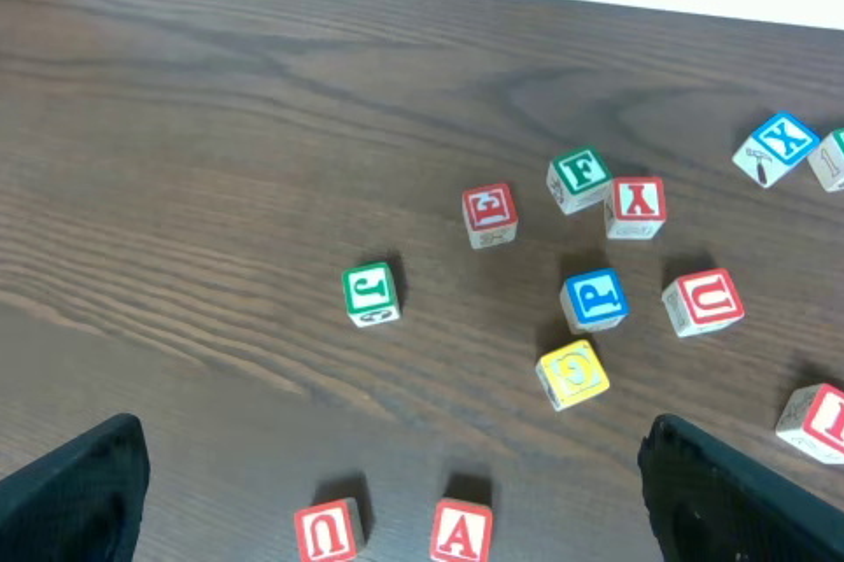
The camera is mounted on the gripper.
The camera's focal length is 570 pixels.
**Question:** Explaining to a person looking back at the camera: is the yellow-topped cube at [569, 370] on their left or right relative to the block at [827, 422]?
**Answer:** right

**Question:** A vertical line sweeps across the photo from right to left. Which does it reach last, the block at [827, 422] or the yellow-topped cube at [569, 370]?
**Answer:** the yellow-topped cube

